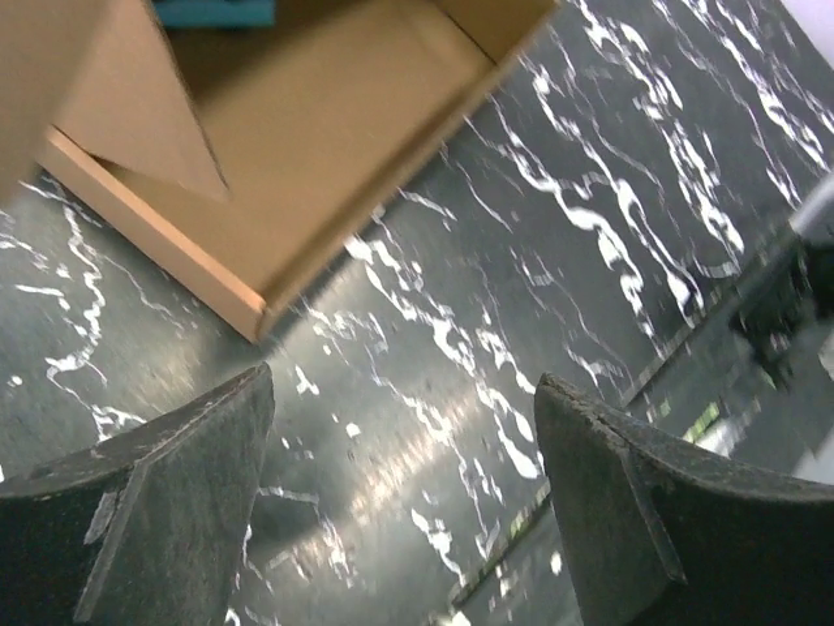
- Check the distance from my fingertips to the box at (322, 107). Report lengths in cm.
- 21.4 cm
